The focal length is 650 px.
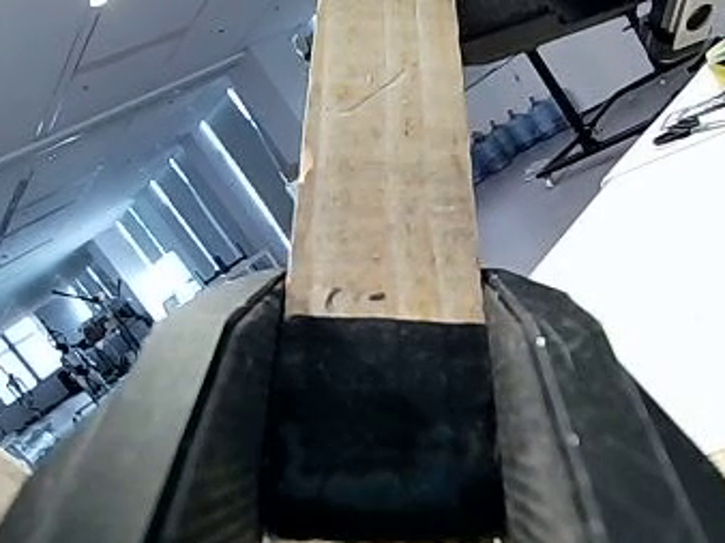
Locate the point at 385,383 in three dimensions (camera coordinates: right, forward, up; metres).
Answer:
(0.003, 0.082, -0.014)

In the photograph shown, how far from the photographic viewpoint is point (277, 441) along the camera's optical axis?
0.257 feet

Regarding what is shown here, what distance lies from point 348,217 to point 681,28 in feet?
0.37

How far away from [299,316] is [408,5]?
7.0 cm

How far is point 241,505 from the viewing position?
6.8 centimetres

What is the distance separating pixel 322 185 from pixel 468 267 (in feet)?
0.09

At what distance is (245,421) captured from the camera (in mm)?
70

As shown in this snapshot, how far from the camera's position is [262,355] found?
0.08m

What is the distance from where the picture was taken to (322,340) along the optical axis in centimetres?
8.6

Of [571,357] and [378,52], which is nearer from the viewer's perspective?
[571,357]

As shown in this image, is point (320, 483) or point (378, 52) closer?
point (320, 483)

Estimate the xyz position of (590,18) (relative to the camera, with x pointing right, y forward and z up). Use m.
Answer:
(0.058, 0.160, 0.064)

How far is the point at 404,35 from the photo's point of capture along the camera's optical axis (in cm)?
12.0

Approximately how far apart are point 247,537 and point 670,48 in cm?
15.7

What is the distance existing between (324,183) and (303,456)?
1.72 inches

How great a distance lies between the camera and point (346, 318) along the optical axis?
0.09 meters

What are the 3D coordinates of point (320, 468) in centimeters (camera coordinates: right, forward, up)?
(-0.5, 7.6, -2.3)

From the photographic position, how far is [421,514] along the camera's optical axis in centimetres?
7.4

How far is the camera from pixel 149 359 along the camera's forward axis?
2.69 inches

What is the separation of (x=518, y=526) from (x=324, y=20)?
95 millimetres
